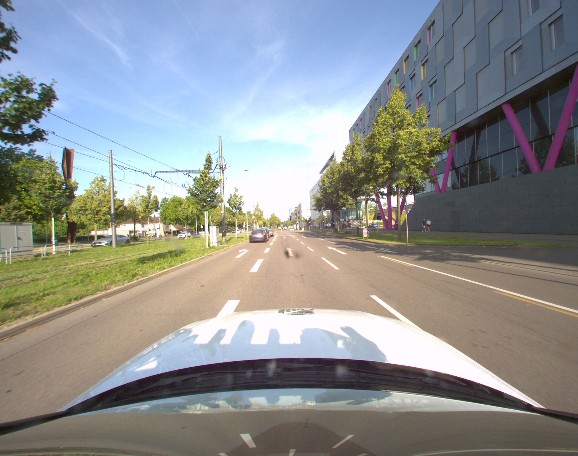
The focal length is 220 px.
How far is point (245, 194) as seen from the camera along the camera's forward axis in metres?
32.2

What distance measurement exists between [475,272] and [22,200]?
52456 mm

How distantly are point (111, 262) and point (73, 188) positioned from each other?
8.85 metres

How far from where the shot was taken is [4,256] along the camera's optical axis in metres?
12.2

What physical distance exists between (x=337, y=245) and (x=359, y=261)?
9.19 metres

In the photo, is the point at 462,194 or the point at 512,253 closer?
the point at 512,253

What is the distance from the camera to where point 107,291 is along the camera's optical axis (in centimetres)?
522

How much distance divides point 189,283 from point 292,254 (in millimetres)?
7361

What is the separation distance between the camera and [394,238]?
22.1 metres

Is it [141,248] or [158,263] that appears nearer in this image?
[158,263]

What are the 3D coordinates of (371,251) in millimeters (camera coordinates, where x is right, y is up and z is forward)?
(4735, -1503, 13086)

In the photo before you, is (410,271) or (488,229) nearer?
(410,271)

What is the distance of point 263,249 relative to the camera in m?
16.2

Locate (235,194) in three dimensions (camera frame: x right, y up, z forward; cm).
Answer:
(-676, 379, 2534)

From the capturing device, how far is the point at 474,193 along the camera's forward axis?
22.8 metres

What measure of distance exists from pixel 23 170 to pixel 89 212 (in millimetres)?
12258

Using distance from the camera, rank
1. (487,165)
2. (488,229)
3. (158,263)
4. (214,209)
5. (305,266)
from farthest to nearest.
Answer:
(487,165) → (488,229) → (214,209) → (158,263) → (305,266)

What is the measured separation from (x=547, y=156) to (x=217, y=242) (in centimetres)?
2667

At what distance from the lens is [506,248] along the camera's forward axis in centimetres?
1179

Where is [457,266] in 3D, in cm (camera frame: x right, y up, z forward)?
(589, -141, 775)

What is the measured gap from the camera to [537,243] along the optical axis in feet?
40.1

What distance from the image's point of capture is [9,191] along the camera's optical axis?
3199 centimetres

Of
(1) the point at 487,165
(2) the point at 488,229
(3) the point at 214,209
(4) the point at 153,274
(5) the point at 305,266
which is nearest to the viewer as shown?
(4) the point at 153,274
